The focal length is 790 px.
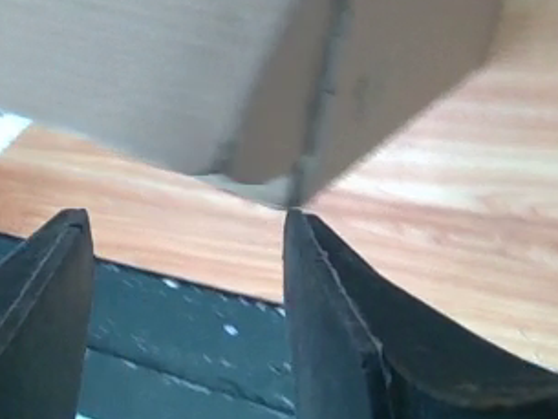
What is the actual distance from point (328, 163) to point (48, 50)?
0.239 feet

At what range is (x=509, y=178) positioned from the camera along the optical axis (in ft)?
1.160

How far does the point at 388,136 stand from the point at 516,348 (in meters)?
0.186

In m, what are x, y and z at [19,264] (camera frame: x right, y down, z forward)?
(-0.036, 0.008, 0.107)

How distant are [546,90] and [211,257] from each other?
0.200 meters

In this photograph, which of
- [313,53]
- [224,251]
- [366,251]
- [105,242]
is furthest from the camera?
[105,242]

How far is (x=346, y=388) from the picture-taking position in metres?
0.088

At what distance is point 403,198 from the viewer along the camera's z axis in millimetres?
379

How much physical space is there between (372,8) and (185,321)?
0.314m

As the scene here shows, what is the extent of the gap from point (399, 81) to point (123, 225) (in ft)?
0.909

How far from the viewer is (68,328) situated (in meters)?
0.123

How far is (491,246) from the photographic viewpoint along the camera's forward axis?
368 millimetres

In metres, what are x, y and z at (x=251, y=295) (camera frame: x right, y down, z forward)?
(-0.016, 0.046, 0.439)

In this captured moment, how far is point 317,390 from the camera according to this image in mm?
111

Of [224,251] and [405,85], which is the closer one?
[405,85]

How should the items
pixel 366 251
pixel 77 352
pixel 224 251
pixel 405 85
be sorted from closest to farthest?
pixel 77 352, pixel 405 85, pixel 366 251, pixel 224 251

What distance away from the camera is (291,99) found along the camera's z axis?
170mm

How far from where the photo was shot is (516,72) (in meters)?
0.336

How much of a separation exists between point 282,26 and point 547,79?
206 millimetres

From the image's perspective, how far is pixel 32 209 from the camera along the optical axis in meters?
0.499

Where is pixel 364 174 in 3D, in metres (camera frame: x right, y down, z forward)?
(0.040, -0.017, 0.384)

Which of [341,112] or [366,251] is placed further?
[366,251]

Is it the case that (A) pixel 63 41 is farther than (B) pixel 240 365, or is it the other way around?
(B) pixel 240 365
